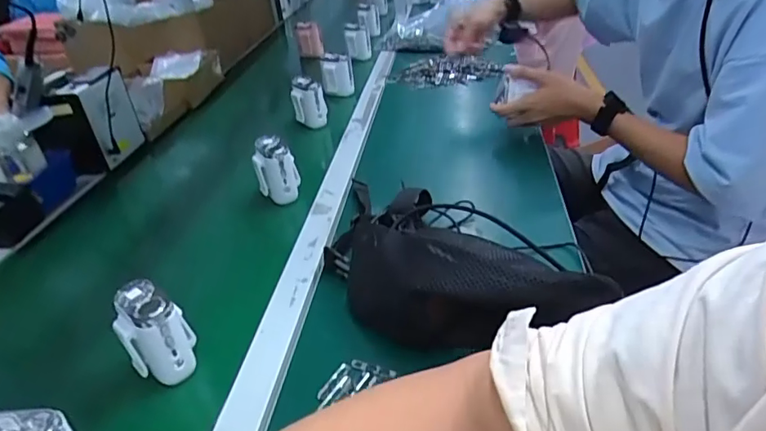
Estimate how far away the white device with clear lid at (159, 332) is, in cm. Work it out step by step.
Edges: (126, 283), (182, 382)
Real size ≈ 10.7 cm
Apparent size = √((182 − 126)² + (382 − 283)²) = 114 px
Focal length ≈ 520 px
Depth = focal length × real size / apparent size = 520 × 10.7 / 114 = 48.8 cm
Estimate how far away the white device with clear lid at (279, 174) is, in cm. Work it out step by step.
Edges: (267, 135), (286, 205)
Real size ≈ 10.5 cm
Apparent size = √((286 − 267)² + (205 − 135)²) = 73 px
Depth = focal length × real size / apparent size = 520 × 10.5 / 73 = 74.8 cm
